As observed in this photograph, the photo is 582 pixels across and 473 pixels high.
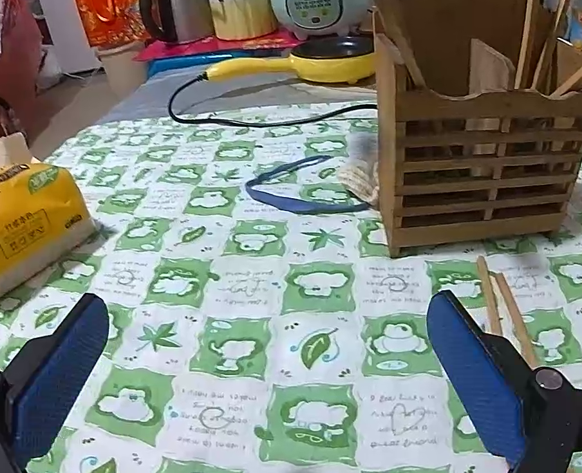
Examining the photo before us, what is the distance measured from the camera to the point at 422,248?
0.27 meters

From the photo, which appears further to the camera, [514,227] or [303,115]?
[303,115]

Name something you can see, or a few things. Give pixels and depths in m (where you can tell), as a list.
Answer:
- blue band [283, 203]
- slatted wooden utensil holder [487, 159]: 0.220 m
- yellow tissue pack [20, 224]: 0.247 m

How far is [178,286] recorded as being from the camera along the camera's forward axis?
0.26 meters

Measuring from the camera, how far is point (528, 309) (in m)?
0.21

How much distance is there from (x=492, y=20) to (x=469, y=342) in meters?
0.23

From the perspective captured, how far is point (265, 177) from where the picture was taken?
0.35 metres

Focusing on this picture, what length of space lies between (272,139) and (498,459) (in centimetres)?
36.3

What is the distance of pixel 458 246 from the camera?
266mm

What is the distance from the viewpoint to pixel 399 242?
0.858ft

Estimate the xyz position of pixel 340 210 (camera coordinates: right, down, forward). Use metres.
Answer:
(0.039, -0.020, 0.309)

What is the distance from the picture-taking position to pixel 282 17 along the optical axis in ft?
2.46

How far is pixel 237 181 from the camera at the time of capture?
360mm

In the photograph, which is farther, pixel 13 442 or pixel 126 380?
pixel 126 380

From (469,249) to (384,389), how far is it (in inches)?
4.95

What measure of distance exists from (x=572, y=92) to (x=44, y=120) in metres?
2.25

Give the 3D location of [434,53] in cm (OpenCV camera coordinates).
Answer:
(9.7, -11.7, 22.9)

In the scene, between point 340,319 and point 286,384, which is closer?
point 286,384
